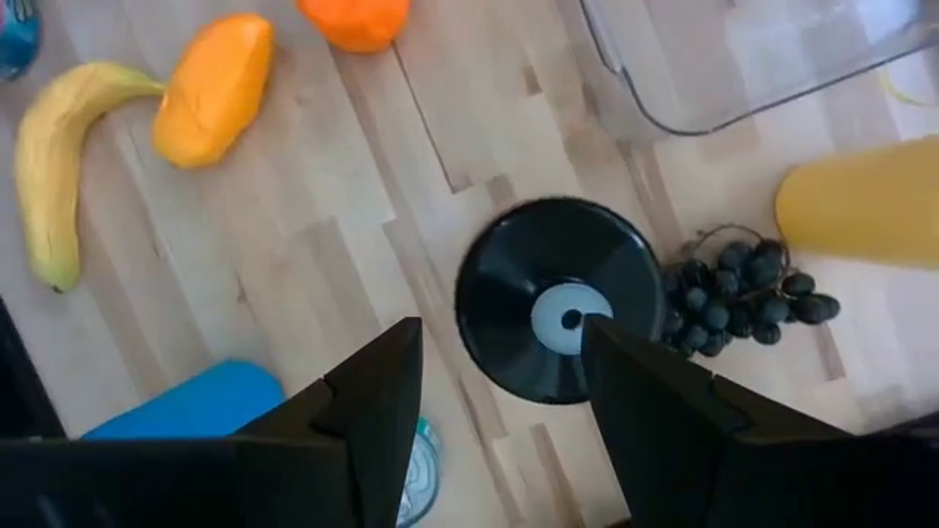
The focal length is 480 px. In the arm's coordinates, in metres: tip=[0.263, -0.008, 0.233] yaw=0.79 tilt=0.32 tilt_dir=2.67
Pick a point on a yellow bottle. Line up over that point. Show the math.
Yellow bottle: pixel (866, 198)
Where the gripper would land: (512, 318)
Gap right in the image ≈ 0.191 m
Gap up in the image ≈ 0.044 m
Image right, in the arm's axes = (cos(yaw), sin(yaw)) = (cos(0.79), sin(0.79)) = (0.704, 0.710)
Image up, in the arm's axes = (-sin(yaw), cos(yaw)) = (-0.710, 0.704)
Move = gap right · image right + gap up · image up = 0.191 · (0.704, 0.710) + 0.044 · (-0.710, 0.704) = (0.103, 0.167) m
Goal = tip + move = (0.263, -0.008) + (0.103, 0.167) = (0.366, 0.159) m
Length of the move = √(0.103² + 0.167²) = 0.196 m
Already lined up (within 0.02 m)? 0.196 ≥ 0.02, so no
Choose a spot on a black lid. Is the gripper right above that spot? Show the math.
Black lid: pixel (558, 299)
Where the gripper would land: (512, 318)
Gap right in the image ≈ 0.013 m
Gap up in the image ≈ 0.007 m
Image right, in the arm's axes = (cos(yaw), sin(yaw)) = (cos(0.79), sin(0.79)) = (0.704, 0.710)
Image up, in the arm's axes = (-sin(yaw), cos(yaw)) = (-0.710, 0.704)
Move = gap right · image right + gap up · image up = 0.013 · (0.704, 0.710) + 0.007 · (-0.710, 0.704) = (0.004, 0.014) m
Goal = tip + move = (0.263, -0.008) + (0.004, 0.014) = (0.267, 0.006) m
Length of the move = √(0.004² + 0.014²) = 0.015 m
Lined up (within 0.02 m)? 0.015 < 0.02, so yes
